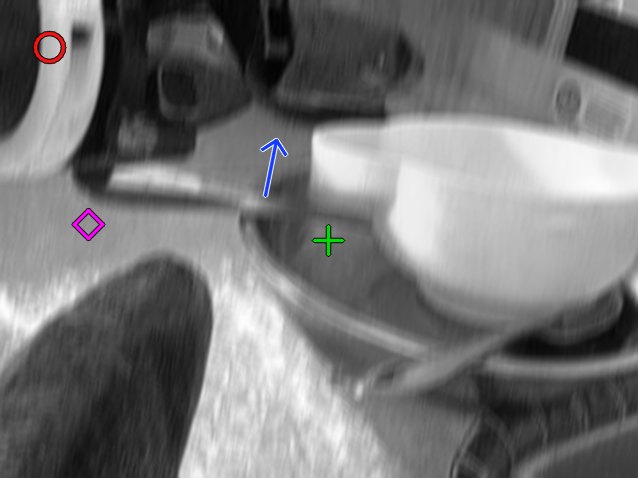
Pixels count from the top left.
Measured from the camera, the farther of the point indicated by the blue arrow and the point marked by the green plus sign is the point indicated by the blue arrow.
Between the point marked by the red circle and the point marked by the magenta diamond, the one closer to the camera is the point marked by the red circle.
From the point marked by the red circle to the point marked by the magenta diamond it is 14.9 centimeters.
